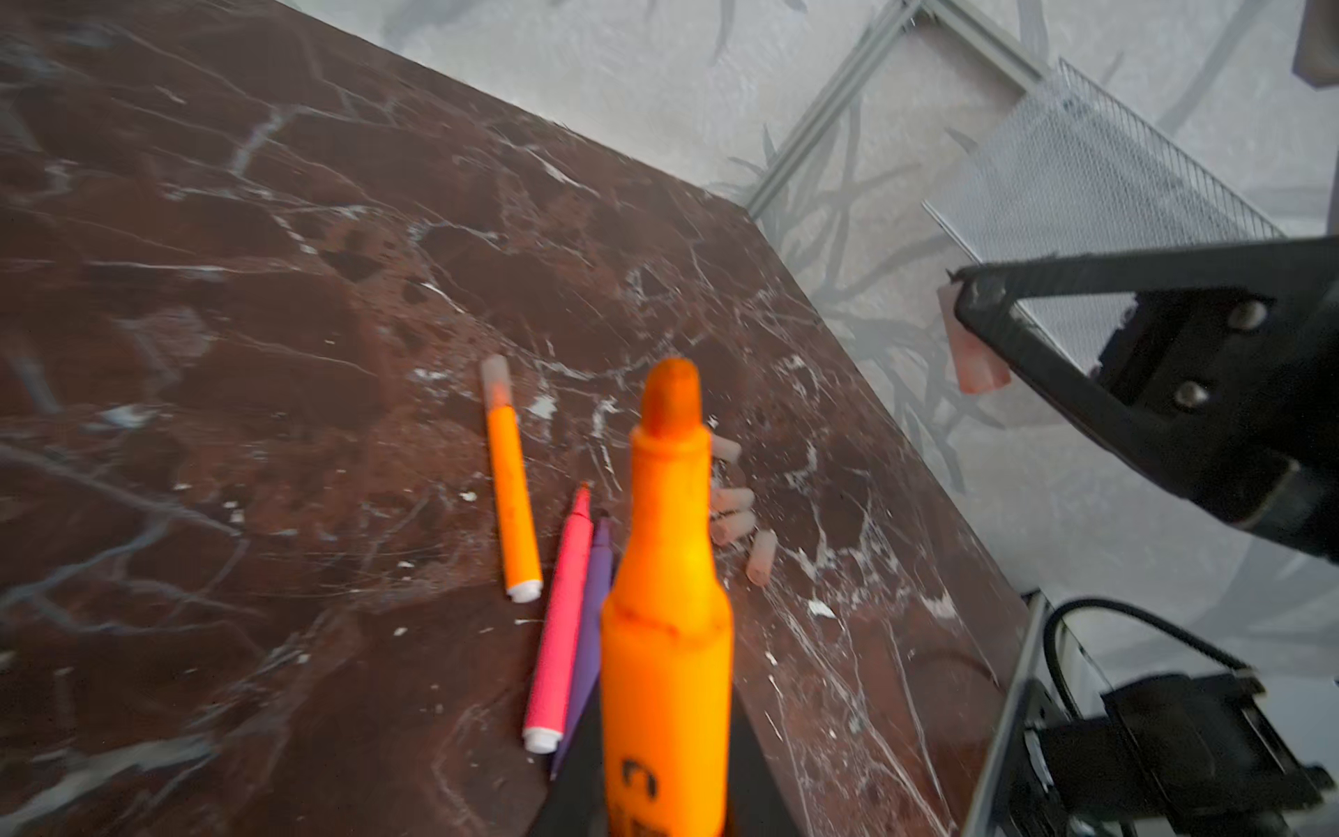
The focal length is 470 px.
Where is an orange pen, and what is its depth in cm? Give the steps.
Position in the image: (667, 620)
Endpoints: (608, 597), (726, 597)
Size in pixels = 726 - 608 = 118 px
Actual size ≈ 1.3 cm
Depth = focal length · actual size / size in pixels = 470 · 1.3 / 118 = 5.2 cm
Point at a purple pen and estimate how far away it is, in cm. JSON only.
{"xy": [602, 556], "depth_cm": 24.6}
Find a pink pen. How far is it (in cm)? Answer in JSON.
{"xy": [546, 713], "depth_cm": 18.9}
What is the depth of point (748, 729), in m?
0.074
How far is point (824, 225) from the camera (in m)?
0.813
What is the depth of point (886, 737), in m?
0.315
